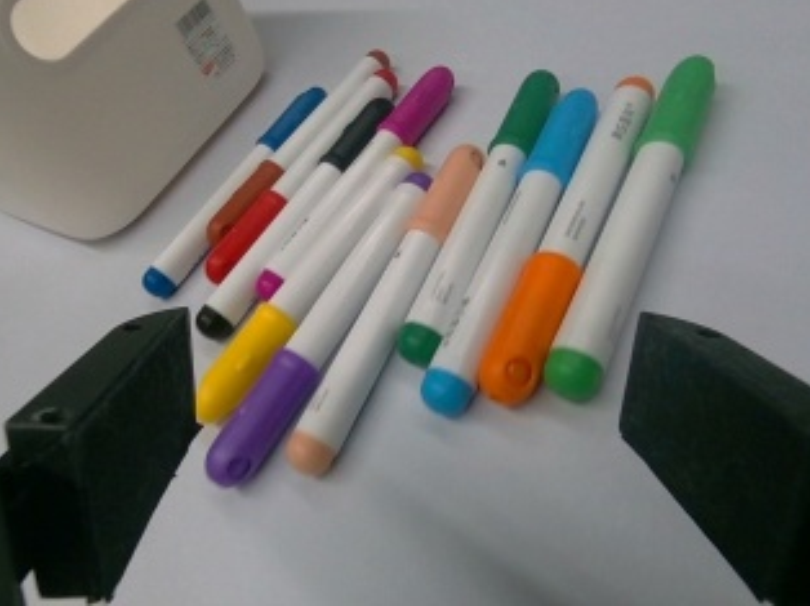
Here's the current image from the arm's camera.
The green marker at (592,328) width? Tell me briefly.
roughly 15 mm

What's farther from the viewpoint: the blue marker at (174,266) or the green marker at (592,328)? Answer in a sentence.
The farther one is the blue marker.

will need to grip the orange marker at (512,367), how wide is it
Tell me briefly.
The orange marker at (512,367): about 14 mm.

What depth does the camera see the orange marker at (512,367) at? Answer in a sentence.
It's roughly 156 mm from the lens.

